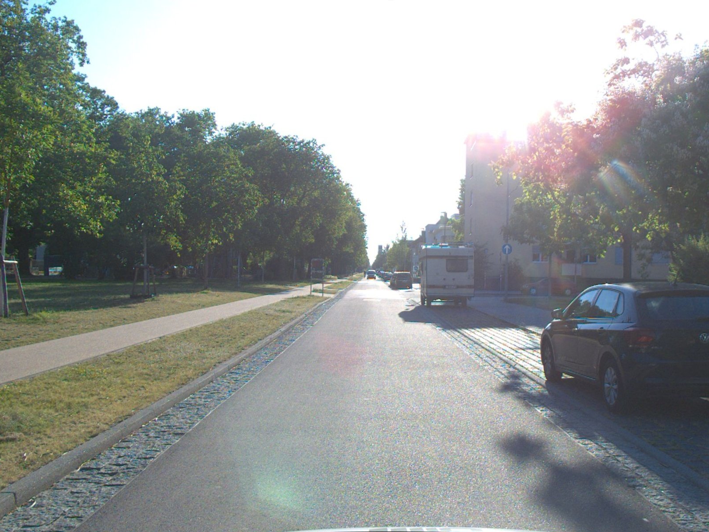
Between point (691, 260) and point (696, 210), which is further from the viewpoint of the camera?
point (691, 260)

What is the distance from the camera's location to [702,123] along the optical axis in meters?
13.3

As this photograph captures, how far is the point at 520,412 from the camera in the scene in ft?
26.4

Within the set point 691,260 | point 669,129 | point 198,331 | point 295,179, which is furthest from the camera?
point 295,179

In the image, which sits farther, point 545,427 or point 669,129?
point 669,129

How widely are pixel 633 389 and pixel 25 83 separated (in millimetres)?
14847

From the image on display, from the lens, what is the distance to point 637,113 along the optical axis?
46.6 feet

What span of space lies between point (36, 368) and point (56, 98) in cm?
4541

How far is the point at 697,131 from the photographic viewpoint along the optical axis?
43.3 feet

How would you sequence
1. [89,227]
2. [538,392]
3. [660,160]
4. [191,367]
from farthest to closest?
[89,227]
[660,160]
[191,367]
[538,392]

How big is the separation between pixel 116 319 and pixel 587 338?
43.5ft

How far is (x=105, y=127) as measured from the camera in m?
67.7

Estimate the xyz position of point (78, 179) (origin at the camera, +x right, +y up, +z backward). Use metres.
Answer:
(-17.56, 5.23, -46.44)

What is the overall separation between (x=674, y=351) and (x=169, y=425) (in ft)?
17.2

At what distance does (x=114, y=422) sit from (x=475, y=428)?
3525mm

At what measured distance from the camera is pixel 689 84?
45.2 feet

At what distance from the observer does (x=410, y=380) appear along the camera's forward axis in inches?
404

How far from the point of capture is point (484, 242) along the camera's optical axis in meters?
68.6

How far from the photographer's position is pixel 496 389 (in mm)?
9757

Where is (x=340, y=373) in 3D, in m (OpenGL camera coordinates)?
(-0.22, -1.59, -11.10)

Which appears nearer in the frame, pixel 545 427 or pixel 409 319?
pixel 545 427

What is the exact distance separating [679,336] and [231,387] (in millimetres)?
5771

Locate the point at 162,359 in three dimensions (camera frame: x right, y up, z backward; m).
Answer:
(-3.21, -1.50, -12.19)
